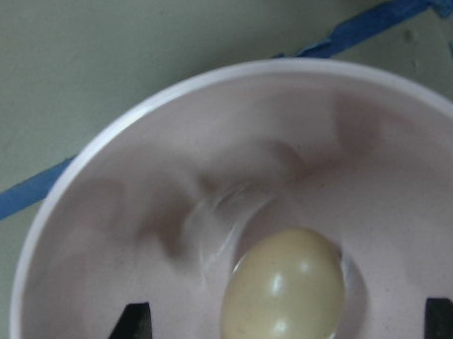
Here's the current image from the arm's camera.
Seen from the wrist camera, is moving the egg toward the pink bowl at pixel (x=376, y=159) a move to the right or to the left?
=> Right
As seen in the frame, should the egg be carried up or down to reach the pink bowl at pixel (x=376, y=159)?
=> Up
